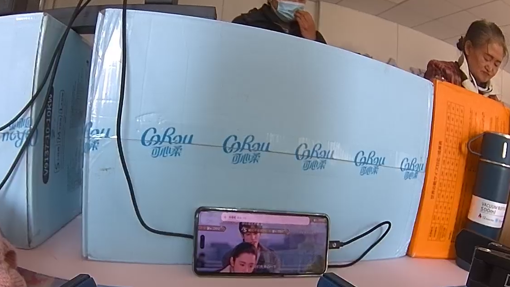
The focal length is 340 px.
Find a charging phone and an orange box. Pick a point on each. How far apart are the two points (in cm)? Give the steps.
Charging phone: at (240, 243), depth ≈ 36.9 cm
Orange box: at (462, 115), depth ≈ 42.3 cm
Gap in the image plane ≈ 41.6 cm
Depth gap = 42.3 - 36.9 = 5.4 cm
Total distance = √(gap in the image plane² + depth gap²) = √(41.6² + 5.4²) = 41.9 cm
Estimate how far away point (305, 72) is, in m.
0.36
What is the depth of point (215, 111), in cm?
35.2
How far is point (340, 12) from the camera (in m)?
3.59
